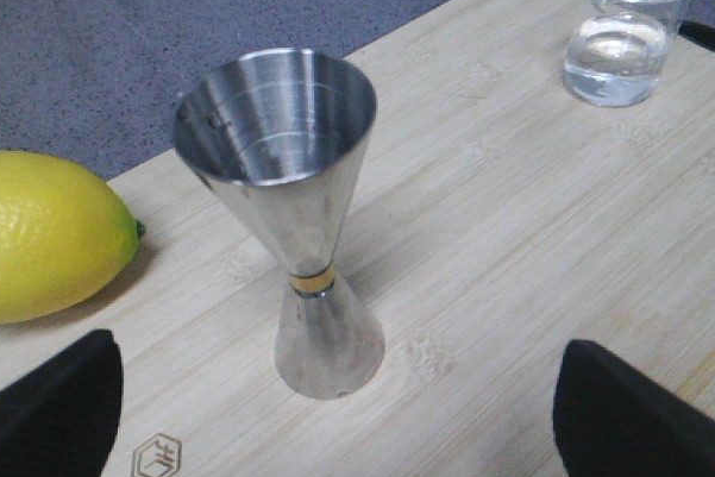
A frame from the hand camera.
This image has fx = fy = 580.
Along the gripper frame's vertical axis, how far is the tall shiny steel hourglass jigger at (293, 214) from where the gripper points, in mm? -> Up by 24 mm.
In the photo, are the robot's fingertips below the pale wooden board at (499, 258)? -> Yes.
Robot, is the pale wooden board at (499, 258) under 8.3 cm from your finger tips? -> No.
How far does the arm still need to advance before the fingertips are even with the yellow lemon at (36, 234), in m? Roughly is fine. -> 0.09 m.
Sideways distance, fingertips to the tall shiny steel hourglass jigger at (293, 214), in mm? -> Left by 11 mm.
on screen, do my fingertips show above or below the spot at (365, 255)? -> Below.
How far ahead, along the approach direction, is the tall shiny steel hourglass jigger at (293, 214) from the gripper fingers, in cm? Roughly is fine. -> 3 cm.
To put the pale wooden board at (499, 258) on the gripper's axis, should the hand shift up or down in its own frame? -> Down.
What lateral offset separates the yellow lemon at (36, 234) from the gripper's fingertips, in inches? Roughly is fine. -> Left by 4 in.
